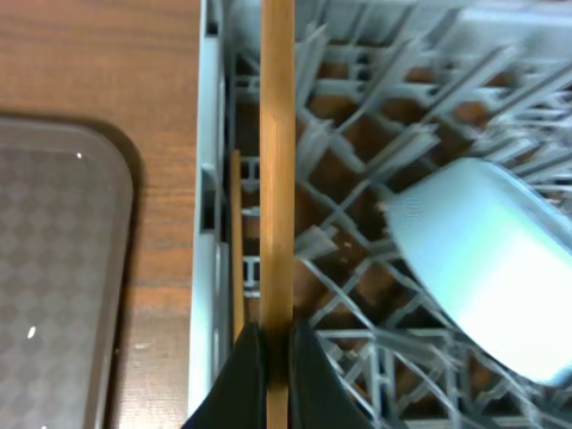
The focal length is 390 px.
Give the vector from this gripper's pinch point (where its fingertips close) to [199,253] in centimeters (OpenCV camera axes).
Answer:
(-3.2, -1.8, 6.7)

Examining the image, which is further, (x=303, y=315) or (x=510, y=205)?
(x=303, y=315)

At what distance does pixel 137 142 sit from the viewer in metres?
0.27

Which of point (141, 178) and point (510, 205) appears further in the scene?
point (141, 178)

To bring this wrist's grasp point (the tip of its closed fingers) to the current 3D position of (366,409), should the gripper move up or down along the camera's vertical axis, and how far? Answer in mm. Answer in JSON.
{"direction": "down", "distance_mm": 85}

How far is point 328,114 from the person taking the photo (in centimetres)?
28.3

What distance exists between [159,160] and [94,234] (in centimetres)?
6.6

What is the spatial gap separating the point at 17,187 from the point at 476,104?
328mm

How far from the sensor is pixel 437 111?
0.927ft

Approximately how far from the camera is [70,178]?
251mm

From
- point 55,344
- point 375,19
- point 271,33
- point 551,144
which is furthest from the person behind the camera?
point 551,144

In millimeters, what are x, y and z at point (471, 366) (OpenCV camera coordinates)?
(121, 99, 257)

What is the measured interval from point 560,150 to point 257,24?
0.730ft

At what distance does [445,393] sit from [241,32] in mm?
270

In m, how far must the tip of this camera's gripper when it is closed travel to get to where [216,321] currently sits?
0.07

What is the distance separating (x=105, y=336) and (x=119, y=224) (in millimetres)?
71

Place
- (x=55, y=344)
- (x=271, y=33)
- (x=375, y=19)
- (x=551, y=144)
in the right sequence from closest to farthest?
1. (x=271, y=33)
2. (x=55, y=344)
3. (x=375, y=19)
4. (x=551, y=144)

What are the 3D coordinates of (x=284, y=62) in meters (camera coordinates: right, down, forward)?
(0.000, -0.033, 0.084)

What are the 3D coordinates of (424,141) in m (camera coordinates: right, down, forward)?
(0.072, -0.038, 0.203)

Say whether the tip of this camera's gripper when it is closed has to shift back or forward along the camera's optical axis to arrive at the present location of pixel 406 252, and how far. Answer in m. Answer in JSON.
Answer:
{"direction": "forward", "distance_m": 0.092}

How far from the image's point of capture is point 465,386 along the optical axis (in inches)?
9.92

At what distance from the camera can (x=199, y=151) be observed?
16.9cm

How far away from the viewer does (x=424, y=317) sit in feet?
0.86

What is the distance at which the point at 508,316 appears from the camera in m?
0.17

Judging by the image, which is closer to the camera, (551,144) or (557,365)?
(557,365)

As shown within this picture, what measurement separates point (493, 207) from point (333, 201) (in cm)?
11.0

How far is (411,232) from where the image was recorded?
0.624ft
